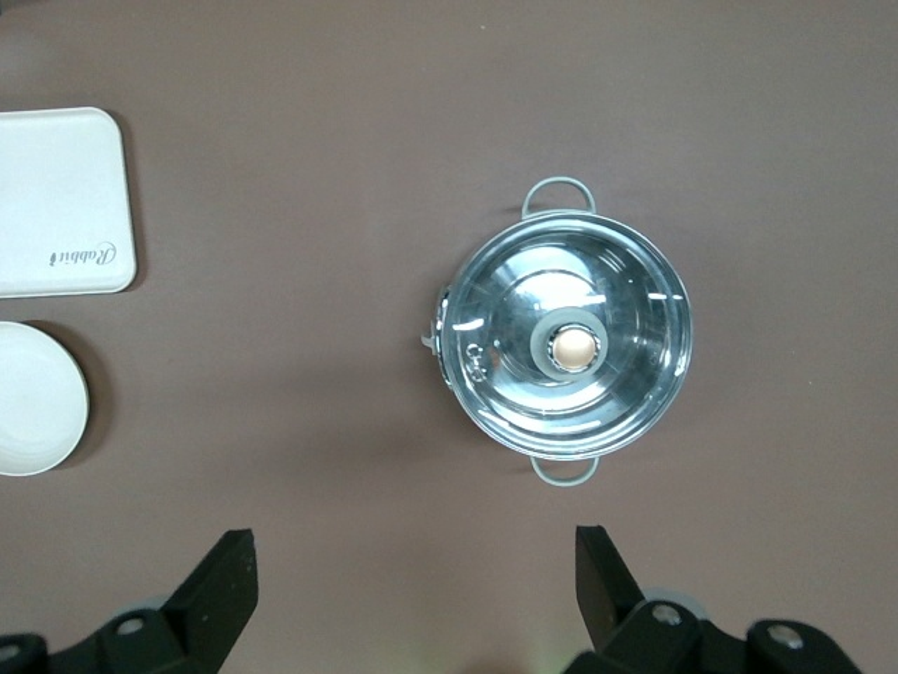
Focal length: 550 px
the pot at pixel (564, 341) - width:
24.3 cm
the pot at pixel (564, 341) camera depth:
47.3 cm
